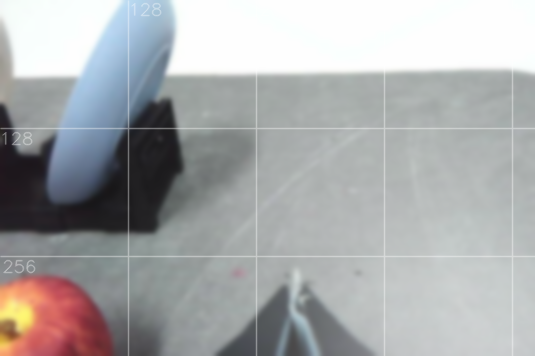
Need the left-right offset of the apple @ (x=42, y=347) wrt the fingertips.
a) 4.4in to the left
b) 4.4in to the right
a
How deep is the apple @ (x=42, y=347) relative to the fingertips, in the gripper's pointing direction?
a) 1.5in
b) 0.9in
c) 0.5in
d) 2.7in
a
